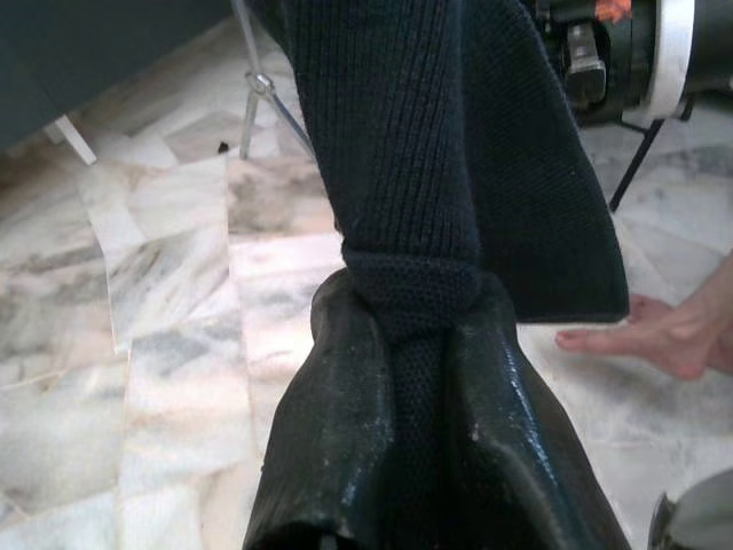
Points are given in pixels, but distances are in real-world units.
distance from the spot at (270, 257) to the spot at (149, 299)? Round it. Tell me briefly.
Best guess: 30cm.
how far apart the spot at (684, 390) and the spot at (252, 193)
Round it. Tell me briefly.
Looks like 108cm.
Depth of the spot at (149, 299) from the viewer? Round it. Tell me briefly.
I'd say 109cm.
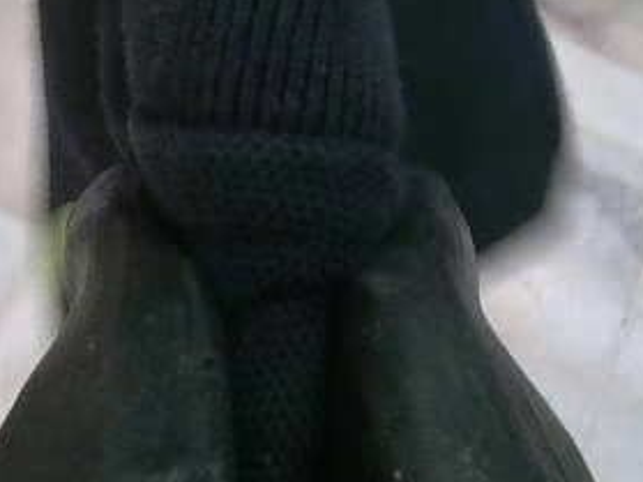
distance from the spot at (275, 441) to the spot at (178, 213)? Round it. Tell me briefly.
Best guess: 2cm.
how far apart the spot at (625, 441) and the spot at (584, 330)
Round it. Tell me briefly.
Looks like 11cm.
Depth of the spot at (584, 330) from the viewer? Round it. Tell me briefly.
I'd say 90cm.
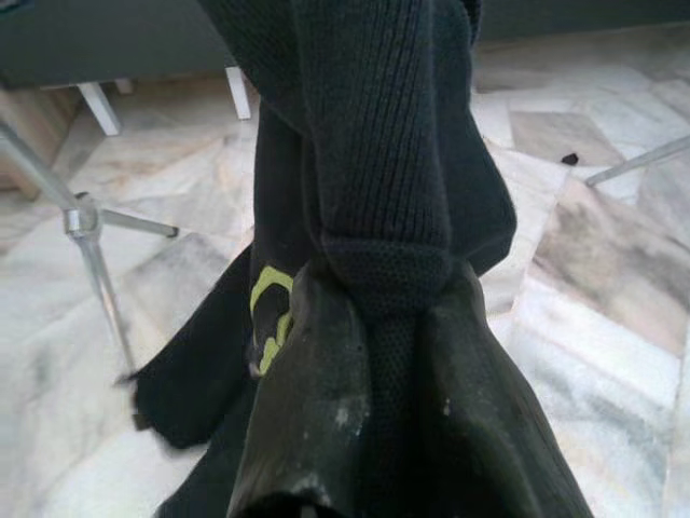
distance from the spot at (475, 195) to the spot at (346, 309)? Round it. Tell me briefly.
Best guess: 5cm.
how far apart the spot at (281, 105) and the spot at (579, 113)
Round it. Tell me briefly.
Looks like 138cm.
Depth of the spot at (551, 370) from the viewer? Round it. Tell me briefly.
I'd say 78cm.
